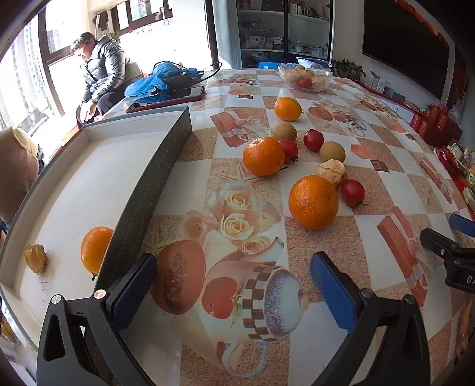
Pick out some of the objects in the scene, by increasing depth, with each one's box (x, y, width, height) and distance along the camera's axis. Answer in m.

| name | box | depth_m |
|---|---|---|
| orange fruit | [80, 226, 33, 50] | 0.088 |
| orange fruit | [288, 175, 50, 55] | 0.107 |
| red cherry tomato | [341, 179, 24, 28] | 0.125 |
| dried physalis fruit | [315, 159, 32, 29] | 0.132 |
| orange fruit | [243, 137, 42, 39] | 0.140 |
| brown round fruit | [320, 141, 26, 21] | 0.154 |
| red cherry tomato | [278, 139, 20, 25] | 0.158 |
| red cherry tomato | [303, 129, 21, 23] | 0.170 |
| brown round fruit | [272, 122, 25, 20] | 0.176 |
| orange fruit | [274, 97, 29, 24] | 0.208 |
| clear plastic bowl | [278, 63, 54, 29] | 0.285 |
| red cherry tomato | [294, 77, 18, 11] | 0.298 |
| smartphone | [126, 86, 78, 27] | 0.301 |
| blue plastic bag | [124, 61, 78, 36] | 0.319 |
| green potted plant | [332, 58, 34, 25] | 1.314 |

